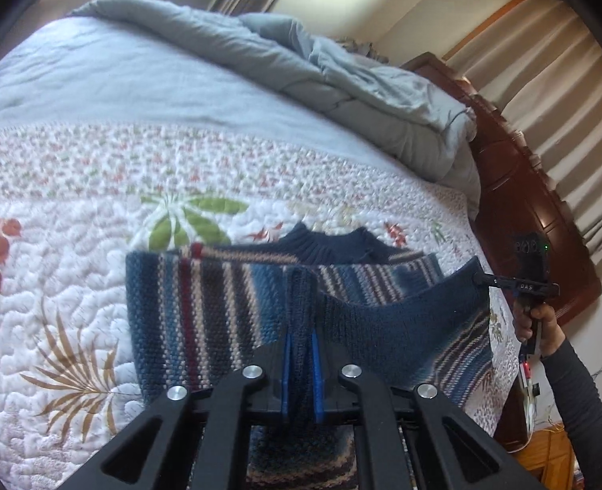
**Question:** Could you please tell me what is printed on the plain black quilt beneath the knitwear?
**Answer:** The quilt beneath the knitwear is actually mostly white, with a print of leaves and flowers.

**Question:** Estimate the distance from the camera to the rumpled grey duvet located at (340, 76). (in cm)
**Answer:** The rumpled grey duvet located at (340, 76) sits about 59.1 cm away.

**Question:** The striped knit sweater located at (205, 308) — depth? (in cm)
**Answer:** Roughly 17.3 cm.

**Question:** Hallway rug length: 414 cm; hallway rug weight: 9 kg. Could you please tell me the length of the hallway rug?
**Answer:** The hallway rug is 414 cm long.

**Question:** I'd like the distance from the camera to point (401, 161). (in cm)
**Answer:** 76.3 cm from the camera.

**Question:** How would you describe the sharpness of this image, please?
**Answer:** Slightly soft and grainy

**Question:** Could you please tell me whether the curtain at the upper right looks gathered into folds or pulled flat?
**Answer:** Gathered into folds

